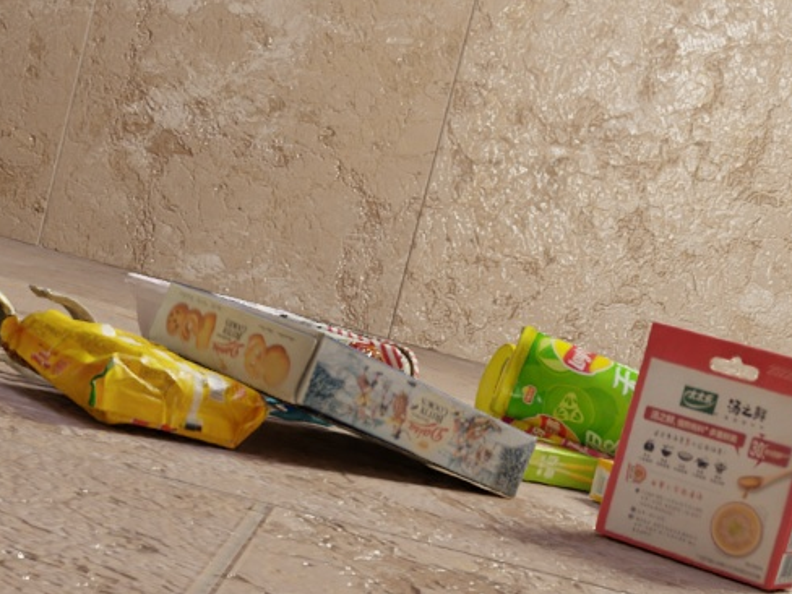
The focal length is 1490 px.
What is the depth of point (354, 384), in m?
0.898
